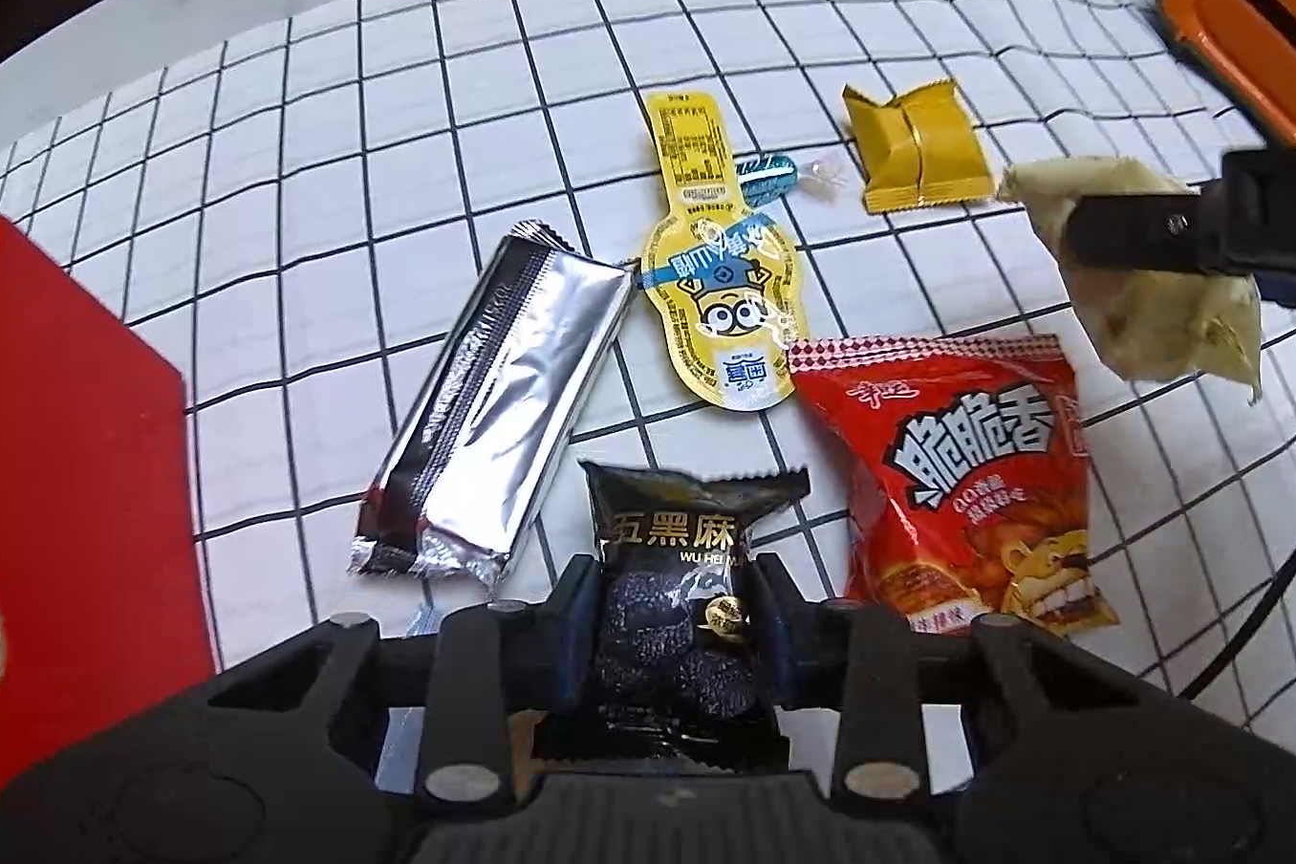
**Would a person facing the camera see the small blue twist candy at (768, 177) to the right of the silver foil bar packet at (491, 397)?**
No

**To push the cream wrapper at (1151, 311) off the farther of the photo's left and right edges, which side of it do I poke, right or left?**
Right

**Seen by the camera, which item is not farther right, the silver foil bar packet at (491, 397) or the black grid?**
The silver foil bar packet

**If a cord tied at the lens exactly reached the black grid, would it be too short for the silver foil bar packet at (491, 397)?**
No

**If an ultrasonic sensor beside the lens pinged both, which echo would return first: the silver foil bar packet at (491, 397) or the black grid?**
The silver foil bar packet

**If the red-and-white cardboard box at (61, 454) were pushed sideways toward the image's nearest edge, would it go right or left?**
Left

